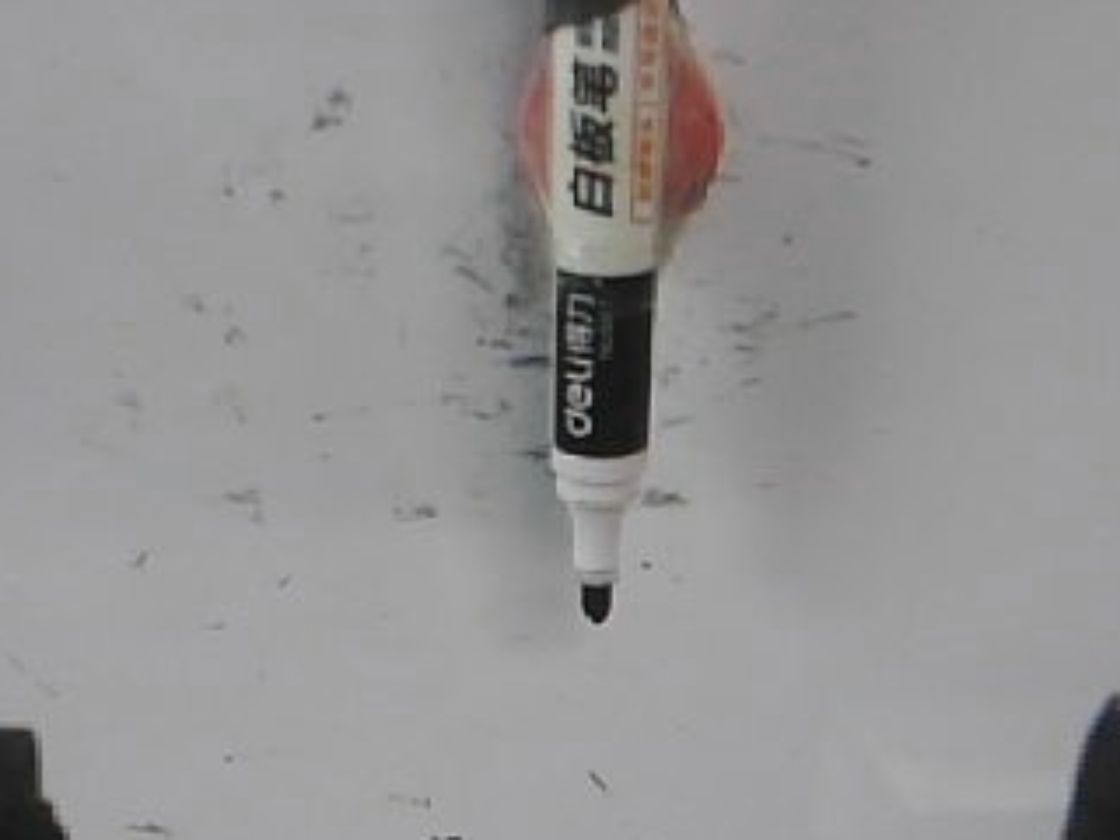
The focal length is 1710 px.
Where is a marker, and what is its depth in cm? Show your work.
Pixel: (621, 106)
Edge pixels: (523, 164), (715, 164)
Size in the image = 715 - 523 = 192 px
Real size: about 2.8 cm
Distance from the camera = focal length * real size / size in the image = 1710 * 2.8 / 192 = 24.9 cm
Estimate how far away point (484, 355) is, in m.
0.272
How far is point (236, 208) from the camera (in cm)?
26.2
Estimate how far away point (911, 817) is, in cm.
30.6
